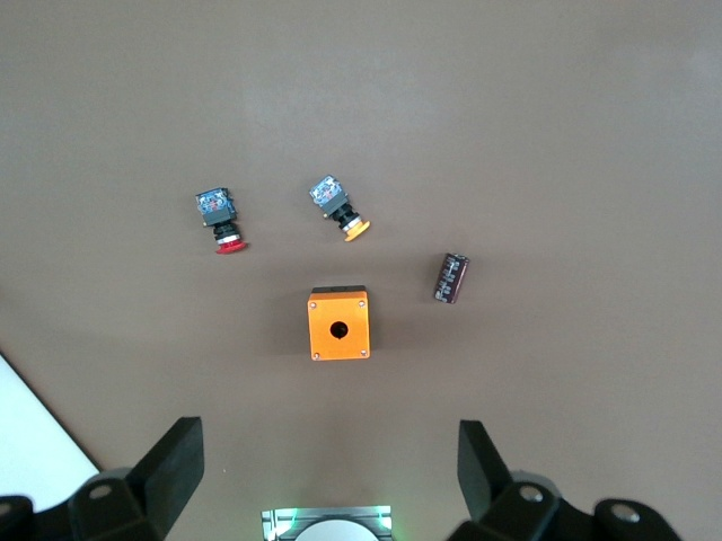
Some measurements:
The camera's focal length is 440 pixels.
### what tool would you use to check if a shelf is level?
a spirit level

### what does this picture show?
a gripper's view of a plain surface with an orange box, two push-button-style parts and a dark cylinder on it.

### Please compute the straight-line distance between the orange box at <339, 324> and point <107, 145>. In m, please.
Looks like 0.360 metres.

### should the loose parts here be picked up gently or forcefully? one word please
gently

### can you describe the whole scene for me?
a few small parts are spread out on a plain grey-brown surface, with an orange box that has a round hole near the middle. above it are two parts with bluish blocks, one with a red end and one with a yellow end, and a dark cylinder with white print lies to the right. black gripper fingers reach in from the bottom corners, and part of a bright white object shows at the left edge.

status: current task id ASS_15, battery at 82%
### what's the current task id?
it's ASS_15

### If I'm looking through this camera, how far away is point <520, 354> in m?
It's 0.609 metres away.

